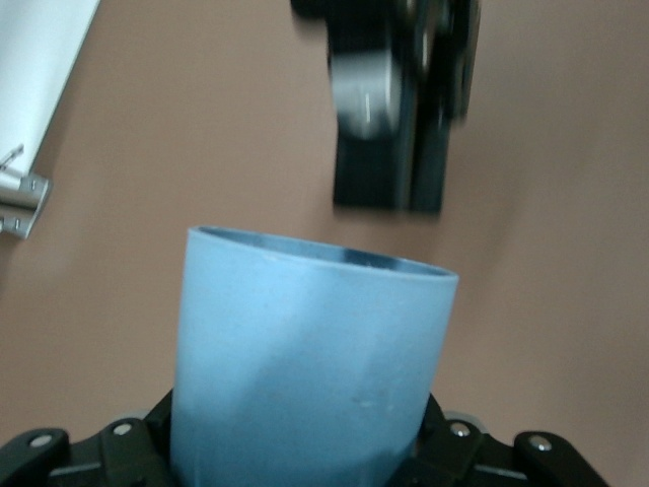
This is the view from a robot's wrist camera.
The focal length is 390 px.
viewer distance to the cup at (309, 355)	3.7 in
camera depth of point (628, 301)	17.9 in
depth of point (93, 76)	21.0 in
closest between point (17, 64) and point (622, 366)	point (622, 366)
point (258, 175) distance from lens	19.8 in
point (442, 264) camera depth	18.8 in
